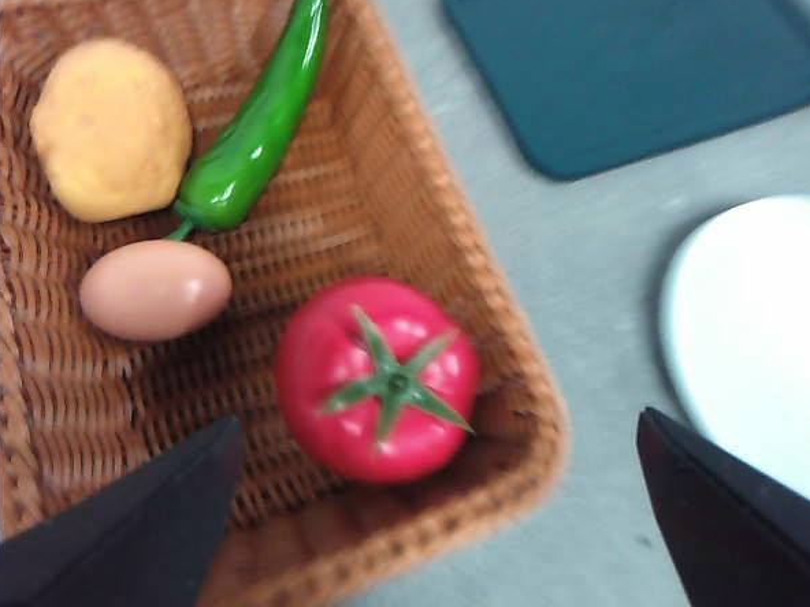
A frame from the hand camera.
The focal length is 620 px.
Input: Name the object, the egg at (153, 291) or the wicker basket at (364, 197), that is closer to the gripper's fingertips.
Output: The egg
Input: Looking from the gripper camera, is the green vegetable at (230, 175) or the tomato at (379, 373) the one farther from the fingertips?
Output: The green vegetable
